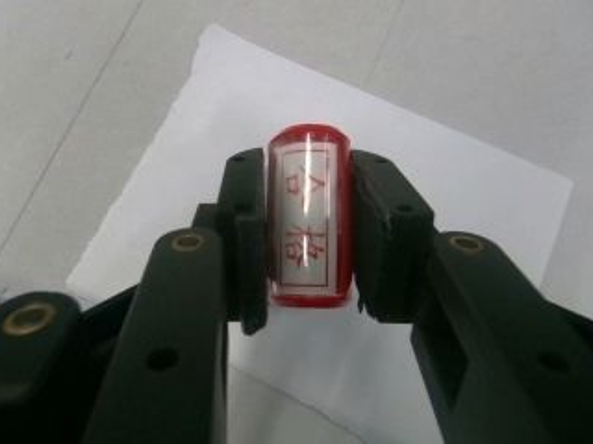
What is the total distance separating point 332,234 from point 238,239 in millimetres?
28

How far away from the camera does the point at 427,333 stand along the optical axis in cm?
8.3

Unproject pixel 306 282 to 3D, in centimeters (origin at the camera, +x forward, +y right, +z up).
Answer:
(10.0, 0.2, -1.5)

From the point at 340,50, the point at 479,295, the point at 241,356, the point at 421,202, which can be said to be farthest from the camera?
the point at 340,50

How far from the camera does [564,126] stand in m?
0.15

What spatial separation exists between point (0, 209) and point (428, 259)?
0.14m

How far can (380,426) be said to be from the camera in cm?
13.2

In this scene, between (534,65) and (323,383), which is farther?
(534,65)

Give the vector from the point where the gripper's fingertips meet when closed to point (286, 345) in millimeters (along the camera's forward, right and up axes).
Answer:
(26, -3, -45)

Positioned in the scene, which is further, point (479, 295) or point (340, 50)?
point (340, 50)

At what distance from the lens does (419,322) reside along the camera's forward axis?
0.282ft

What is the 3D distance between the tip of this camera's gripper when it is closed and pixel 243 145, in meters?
0.05

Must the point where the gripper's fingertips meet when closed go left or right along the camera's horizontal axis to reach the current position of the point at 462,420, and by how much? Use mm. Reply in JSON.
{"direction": "right", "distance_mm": 27}

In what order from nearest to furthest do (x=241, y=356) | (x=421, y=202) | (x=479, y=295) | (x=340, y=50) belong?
(x=479, y=295)
(x=421, y=202)
(x=241, y=356)
(x=340, y=50)

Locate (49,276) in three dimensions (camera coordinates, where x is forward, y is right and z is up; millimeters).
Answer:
(132, -84, -19)

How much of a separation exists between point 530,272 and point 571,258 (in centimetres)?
1.6

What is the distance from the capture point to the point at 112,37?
0.483 feet

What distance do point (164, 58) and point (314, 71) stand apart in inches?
2.21

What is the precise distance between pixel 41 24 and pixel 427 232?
157 mm

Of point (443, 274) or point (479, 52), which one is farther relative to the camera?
point (479, 52)

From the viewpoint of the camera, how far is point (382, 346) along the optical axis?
136 millimetres

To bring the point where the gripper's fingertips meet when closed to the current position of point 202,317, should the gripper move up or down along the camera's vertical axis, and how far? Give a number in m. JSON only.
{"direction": "down", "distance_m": 0.019}

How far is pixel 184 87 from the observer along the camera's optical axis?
0.15 m

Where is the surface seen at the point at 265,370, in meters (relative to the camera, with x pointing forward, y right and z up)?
(0.132, -0.010, -0.049)

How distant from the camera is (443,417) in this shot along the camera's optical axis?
0.07 meters

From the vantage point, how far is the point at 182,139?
0.468 feet

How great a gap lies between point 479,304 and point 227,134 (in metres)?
0.11
